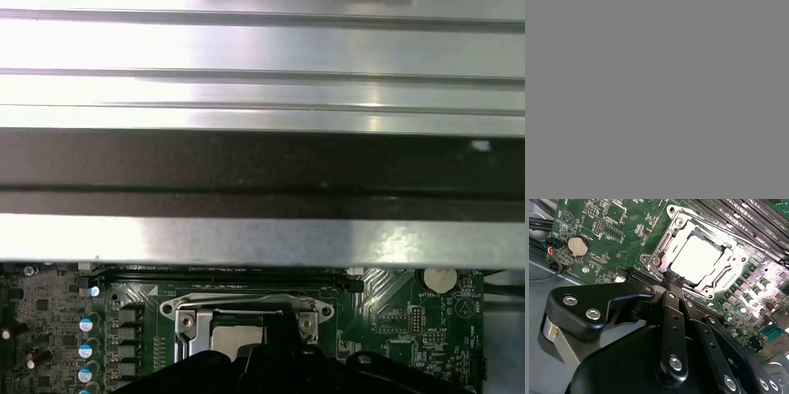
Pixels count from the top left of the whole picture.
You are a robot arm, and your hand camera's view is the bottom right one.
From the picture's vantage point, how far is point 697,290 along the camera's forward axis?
191 millimetres

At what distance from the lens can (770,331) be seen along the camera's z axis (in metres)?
0.222

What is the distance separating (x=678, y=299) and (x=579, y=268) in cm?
12.9

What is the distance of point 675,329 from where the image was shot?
8.4 centimetres

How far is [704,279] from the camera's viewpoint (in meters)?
0.182

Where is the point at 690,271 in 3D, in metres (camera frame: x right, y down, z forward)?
(0.035, -0.026, 0.176)

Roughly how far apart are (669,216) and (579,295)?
0.386 ft

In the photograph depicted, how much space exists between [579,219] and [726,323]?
0.686ft

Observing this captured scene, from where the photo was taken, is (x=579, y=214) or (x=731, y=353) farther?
(x=579, y=214)

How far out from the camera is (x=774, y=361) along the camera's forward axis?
0.209 meters

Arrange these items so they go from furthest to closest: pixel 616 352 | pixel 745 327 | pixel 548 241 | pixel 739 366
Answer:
pixel 745 327 > pixel 548 241 > pixel 739 366 > pixel 616 352

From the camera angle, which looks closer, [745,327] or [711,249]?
[711,249]

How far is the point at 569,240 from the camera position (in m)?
0.164

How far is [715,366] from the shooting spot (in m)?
0.069

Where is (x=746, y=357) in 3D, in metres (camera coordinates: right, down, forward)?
(0.049, 0.035, 0.090)

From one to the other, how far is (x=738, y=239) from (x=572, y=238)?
17.0 cm

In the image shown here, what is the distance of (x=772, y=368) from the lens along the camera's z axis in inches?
7.74

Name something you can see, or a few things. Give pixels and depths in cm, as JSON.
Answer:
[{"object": "cover", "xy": [696, 259], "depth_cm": 16.8}]
